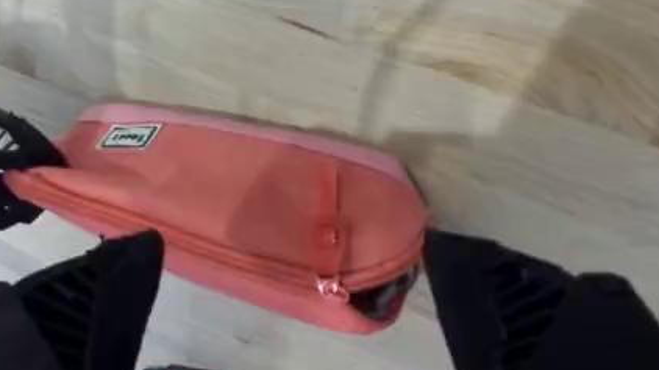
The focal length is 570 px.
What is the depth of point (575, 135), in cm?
28.4
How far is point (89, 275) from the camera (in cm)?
15.5
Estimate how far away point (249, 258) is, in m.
0.275
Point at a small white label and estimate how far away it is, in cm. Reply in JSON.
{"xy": [128, 136], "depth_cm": 32.5}
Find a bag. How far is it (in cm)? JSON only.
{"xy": [284, 209], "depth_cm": 27.8}
